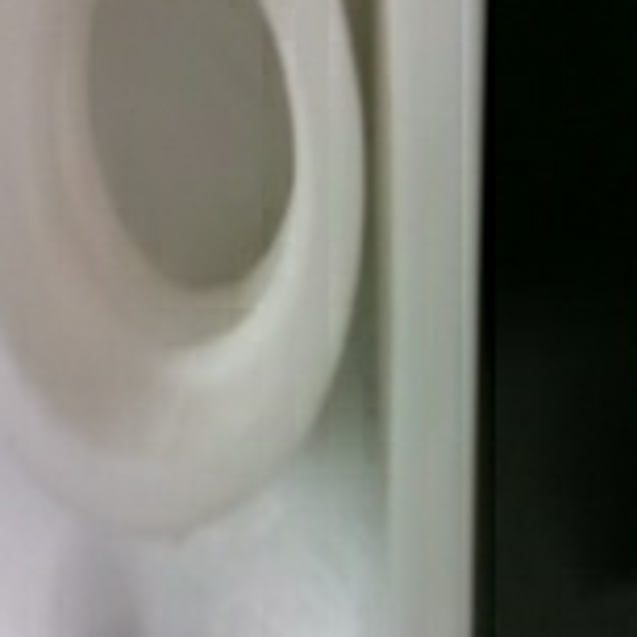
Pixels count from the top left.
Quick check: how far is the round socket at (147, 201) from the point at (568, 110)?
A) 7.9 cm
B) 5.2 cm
B
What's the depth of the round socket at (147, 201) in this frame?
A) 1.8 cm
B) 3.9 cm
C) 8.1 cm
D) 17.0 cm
C
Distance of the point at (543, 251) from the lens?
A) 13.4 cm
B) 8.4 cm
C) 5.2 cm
B
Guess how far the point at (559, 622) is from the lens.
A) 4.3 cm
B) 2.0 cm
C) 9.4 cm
C
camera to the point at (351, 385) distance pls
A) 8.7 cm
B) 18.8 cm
A
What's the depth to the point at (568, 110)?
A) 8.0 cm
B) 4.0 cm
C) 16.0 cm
A
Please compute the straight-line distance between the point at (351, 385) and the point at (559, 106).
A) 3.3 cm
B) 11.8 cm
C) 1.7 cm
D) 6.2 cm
A
